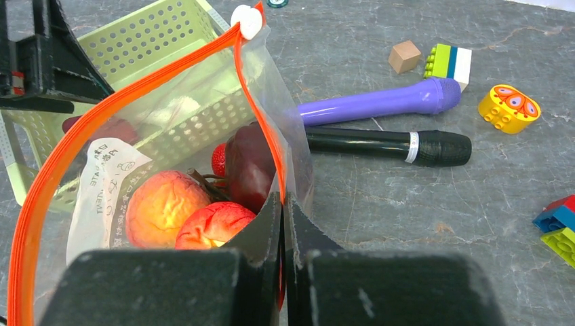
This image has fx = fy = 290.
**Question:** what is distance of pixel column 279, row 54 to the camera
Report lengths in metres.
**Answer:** 0.468 metres

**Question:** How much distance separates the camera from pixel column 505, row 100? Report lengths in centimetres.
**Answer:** 37.3 centimetres

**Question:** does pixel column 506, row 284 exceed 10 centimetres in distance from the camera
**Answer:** Yes

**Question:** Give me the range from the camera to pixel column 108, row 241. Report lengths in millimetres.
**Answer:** 193 millimetres

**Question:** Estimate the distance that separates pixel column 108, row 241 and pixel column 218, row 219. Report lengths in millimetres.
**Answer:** 79 millimetres

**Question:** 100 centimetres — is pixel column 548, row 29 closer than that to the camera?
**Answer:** Yes

